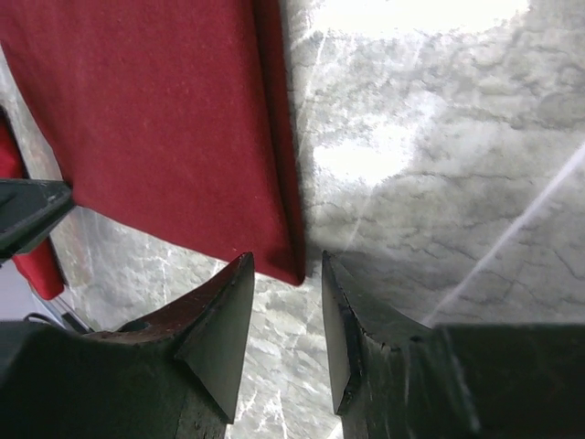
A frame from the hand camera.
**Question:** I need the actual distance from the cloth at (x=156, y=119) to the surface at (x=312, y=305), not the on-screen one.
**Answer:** 12.0 cm

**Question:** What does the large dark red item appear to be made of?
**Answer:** Fabric

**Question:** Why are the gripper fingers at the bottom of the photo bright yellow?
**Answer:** The gripper fingers at the bottom of the photo are black, not yellow.

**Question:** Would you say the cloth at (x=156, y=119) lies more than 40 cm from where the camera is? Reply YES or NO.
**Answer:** NO

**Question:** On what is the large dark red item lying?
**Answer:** On a grey, marble-patterned surface

